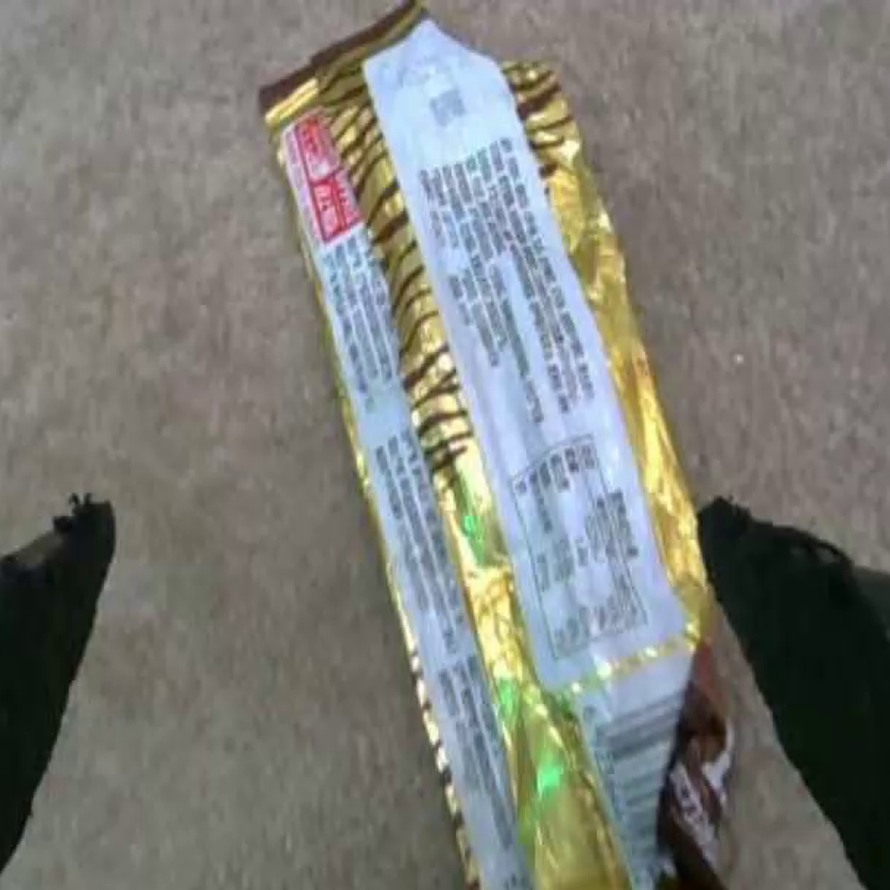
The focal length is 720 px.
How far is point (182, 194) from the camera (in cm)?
20.6
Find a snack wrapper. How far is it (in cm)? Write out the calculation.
Location: (499, 484)
Edges: (379, 533), (675, 453)
Span in the image = sqrt((675 - 379)**2 + (533 - 453)**2) = 307 px
True span ~ 7.0 cm
Depth = focal length * true span / span in the image = 720 * 7.0 / 307 = 16.4 cm
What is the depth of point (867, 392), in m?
0.164
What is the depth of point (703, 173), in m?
0.180
